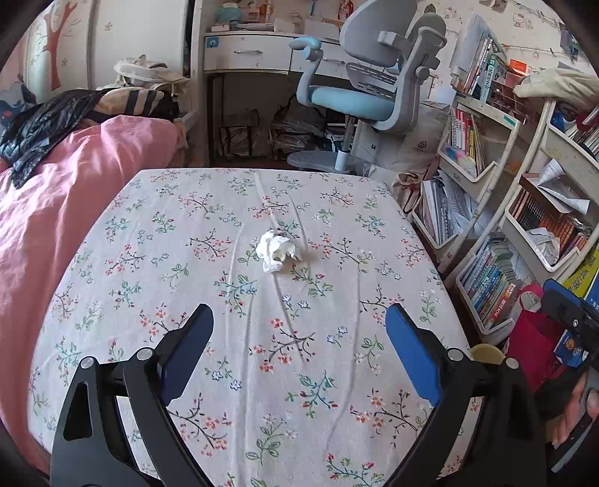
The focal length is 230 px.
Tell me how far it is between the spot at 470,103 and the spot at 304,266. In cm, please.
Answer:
87.7cm
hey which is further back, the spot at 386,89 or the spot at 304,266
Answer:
the spot at 386,89
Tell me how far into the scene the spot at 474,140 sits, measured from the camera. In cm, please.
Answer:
59.4cm
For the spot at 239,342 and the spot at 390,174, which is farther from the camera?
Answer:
the spot at 390,174
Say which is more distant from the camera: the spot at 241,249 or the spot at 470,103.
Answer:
the spot at 470,103
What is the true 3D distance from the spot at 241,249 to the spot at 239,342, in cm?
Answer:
11.6cm
